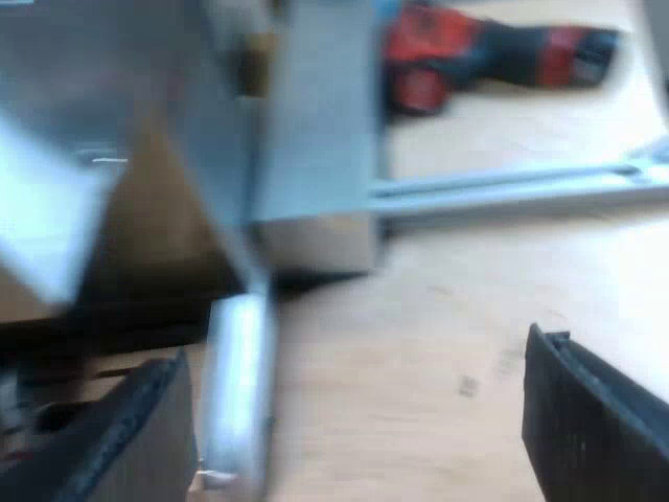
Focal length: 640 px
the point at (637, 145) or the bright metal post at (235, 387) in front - The bright metal post at (235, 387)
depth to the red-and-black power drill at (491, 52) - 54 centimetres
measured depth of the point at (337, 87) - 49 centimetres
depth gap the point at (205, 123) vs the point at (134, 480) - 28 centimetres
